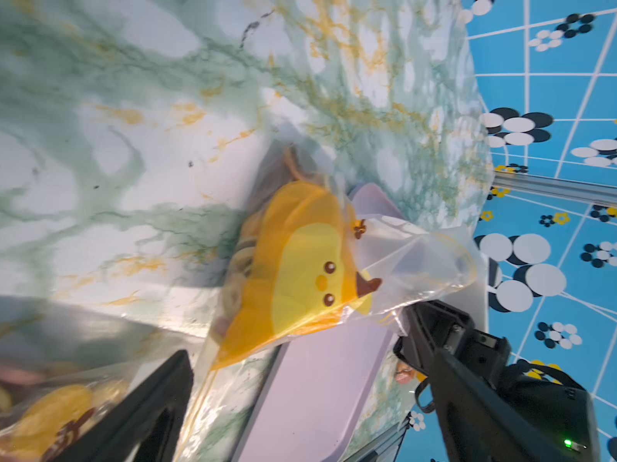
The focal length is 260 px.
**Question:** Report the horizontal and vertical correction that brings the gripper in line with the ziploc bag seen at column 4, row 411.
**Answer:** Left 129 mm and down 32 mm

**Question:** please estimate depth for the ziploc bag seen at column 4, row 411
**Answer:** 111 mm

